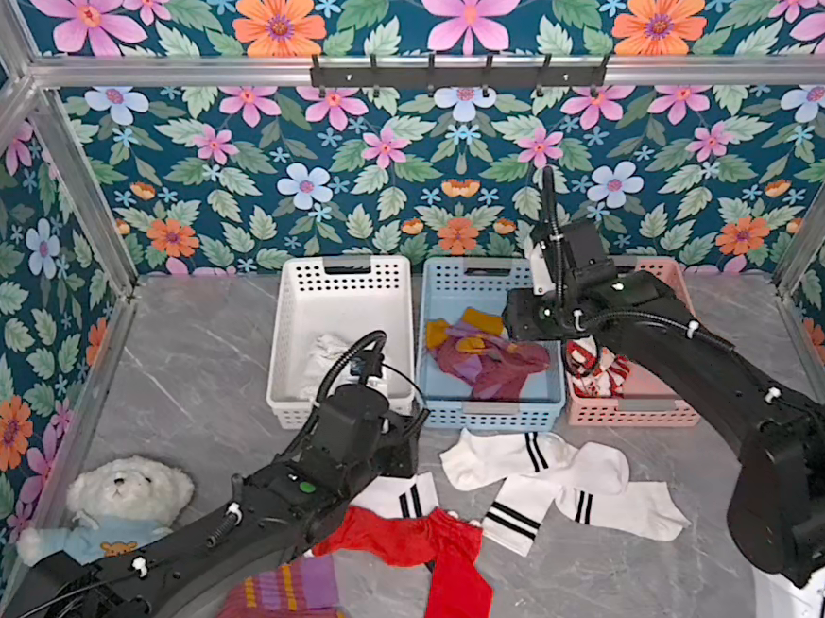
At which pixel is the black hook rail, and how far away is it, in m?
(430, 78), 0.935 m
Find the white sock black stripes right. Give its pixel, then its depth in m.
(479, 459), 0.998 m
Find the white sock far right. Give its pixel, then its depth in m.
(600, 493), 0.966 m
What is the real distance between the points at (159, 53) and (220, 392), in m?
0.493
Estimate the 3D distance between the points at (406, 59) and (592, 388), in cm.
53.7
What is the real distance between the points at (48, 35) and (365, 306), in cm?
58.8
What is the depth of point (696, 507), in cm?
94.8
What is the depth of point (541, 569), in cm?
90.1
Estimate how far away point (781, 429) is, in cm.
54.0
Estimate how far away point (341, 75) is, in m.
0.935
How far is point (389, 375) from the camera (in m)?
1.088
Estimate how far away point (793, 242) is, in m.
1.198
